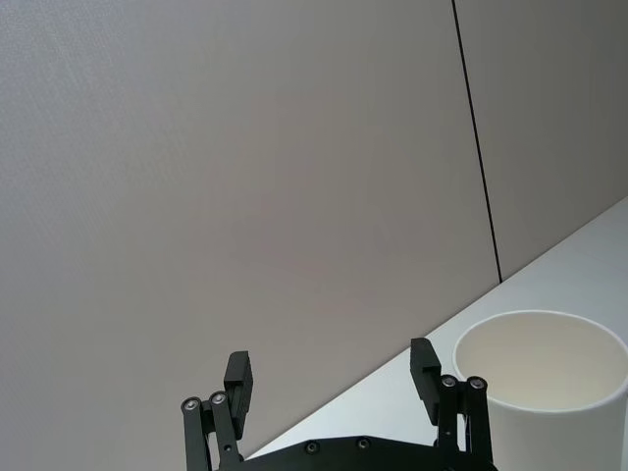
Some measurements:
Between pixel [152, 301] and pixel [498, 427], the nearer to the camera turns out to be pixel [498, 427].
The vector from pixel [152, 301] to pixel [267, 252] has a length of 3.9in.
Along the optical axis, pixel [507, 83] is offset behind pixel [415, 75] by 2.6in.
